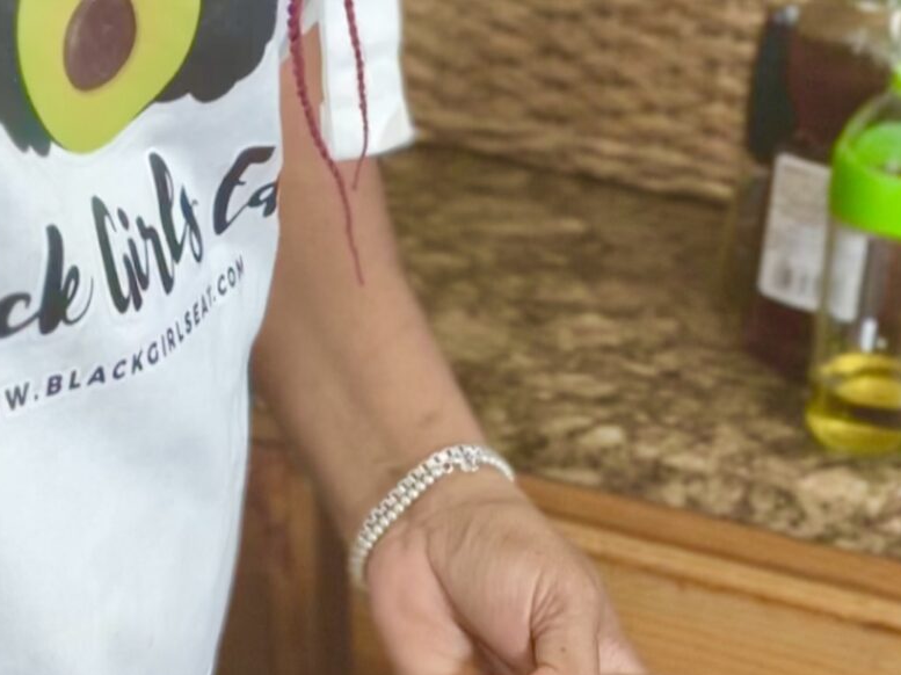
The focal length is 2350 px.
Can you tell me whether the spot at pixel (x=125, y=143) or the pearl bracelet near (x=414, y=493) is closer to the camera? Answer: The spot at pixel (x=125, y=143)
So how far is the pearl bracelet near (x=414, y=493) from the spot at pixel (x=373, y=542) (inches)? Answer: About 1.0 inches
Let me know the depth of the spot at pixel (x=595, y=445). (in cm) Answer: About 95.8 centimeters
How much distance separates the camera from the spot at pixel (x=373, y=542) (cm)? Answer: About 88.6 centimeters
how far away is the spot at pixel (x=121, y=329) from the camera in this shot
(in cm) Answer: About 70.9 centimeters
